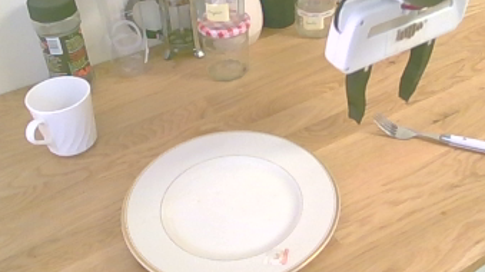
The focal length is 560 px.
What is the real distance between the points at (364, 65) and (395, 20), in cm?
6.0
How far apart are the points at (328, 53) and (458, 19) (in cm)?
18.7
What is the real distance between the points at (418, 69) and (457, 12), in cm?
8.4
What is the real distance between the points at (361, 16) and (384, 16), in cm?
3.5
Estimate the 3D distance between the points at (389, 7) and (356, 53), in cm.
5.9
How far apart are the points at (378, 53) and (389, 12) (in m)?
0.051
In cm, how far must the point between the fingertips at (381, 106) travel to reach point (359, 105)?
6.1
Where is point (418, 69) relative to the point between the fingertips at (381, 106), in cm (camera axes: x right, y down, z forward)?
4.4, -4.7, -1.8
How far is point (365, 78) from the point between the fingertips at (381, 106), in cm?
8.8
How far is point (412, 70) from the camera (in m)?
0.717
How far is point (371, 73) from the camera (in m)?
0.655
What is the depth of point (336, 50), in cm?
60.3
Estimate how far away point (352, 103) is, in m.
0.692
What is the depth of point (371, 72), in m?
0.654
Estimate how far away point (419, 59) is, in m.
0.700
